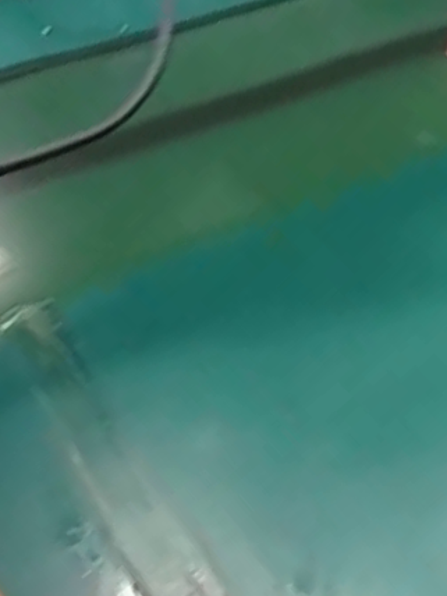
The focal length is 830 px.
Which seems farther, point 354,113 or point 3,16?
point 3,16

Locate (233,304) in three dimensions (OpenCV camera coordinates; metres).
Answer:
(0.009, 0.007, 0.838)

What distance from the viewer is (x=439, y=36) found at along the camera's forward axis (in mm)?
1096

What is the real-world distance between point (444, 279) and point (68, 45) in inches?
22.99

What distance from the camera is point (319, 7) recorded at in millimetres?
1190

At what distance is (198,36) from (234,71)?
0.224ft

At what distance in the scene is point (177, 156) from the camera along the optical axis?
93.6 cm

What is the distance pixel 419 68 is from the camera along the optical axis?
3.469 feet

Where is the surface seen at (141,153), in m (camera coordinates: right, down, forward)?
(-0.091, -0.159, 0.920)

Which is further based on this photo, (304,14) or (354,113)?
(304,14)

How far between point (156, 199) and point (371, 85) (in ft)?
1.030

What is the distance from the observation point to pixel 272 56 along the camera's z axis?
3.830 feet

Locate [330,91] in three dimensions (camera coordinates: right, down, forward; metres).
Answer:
(0.127, -0.246, 0.998)

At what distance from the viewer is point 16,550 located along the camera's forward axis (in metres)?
0.585

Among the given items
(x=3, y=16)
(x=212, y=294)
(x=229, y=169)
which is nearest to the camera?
(x=212, y=294)

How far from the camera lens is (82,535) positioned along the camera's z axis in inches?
23.41

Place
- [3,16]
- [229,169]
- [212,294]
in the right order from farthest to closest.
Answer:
[3,16] > [229,169] > [212,294]

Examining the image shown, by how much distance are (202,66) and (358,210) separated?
374mm

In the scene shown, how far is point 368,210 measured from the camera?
2.881ft

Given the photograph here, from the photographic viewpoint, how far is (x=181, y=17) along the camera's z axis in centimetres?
114.1

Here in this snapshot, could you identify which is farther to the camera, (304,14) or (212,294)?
(304,14)

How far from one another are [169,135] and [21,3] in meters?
0.379

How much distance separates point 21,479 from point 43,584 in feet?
0.286
